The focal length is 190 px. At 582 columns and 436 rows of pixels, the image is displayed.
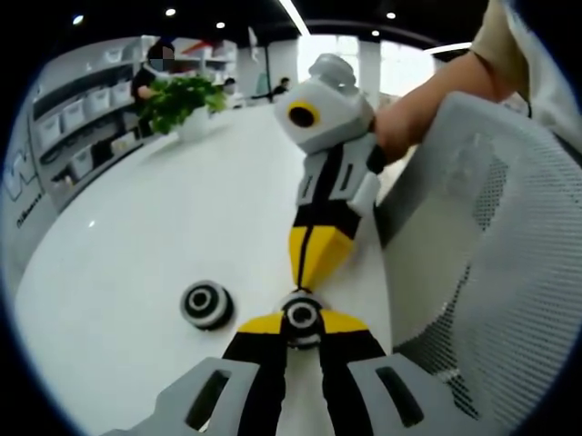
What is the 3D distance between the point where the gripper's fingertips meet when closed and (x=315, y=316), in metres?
0.010

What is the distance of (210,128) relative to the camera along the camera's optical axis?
79.4 cm

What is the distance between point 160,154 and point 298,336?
766 millimetres

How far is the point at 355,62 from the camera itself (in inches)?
126.30

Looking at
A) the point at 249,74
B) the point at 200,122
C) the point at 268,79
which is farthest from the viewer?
the point at 249,74

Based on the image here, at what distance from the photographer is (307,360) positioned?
112 mm

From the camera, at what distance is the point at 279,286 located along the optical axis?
16.2 cm

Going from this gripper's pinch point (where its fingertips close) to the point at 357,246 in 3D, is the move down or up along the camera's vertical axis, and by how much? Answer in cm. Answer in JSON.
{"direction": "up", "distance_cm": 3.5}

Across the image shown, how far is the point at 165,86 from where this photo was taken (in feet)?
1.482

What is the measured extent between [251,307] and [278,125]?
66.2 centimetres

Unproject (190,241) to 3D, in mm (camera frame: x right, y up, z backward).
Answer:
(-131, -21, -209)

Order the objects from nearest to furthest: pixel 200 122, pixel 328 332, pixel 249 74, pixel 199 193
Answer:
1. pixel 328 332
2. pixel 199 193
3. pixel 200 122
4. pixel 249 74

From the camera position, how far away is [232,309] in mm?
142

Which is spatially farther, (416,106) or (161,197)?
(161,197)

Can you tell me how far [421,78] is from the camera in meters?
3.007

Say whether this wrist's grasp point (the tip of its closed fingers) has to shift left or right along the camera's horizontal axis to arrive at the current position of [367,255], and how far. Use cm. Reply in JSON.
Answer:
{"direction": "right", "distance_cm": 6.6}

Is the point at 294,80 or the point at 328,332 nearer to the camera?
the point at 328,332

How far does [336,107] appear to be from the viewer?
0.125m

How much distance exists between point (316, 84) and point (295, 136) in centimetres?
5.6

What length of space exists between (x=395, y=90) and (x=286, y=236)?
203.12 inches

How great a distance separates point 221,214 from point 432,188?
0.260 m

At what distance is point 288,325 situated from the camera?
0.382ft

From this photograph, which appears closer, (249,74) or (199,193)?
(199,193)

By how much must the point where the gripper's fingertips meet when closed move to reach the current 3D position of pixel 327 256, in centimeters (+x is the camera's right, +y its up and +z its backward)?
(1.7, 3.6, -1.5)

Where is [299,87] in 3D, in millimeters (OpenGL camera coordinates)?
(1, 106, -124)

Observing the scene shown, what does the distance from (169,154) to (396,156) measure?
0.677 meters

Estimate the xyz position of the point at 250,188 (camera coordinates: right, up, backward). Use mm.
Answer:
(-75, 55, -295)
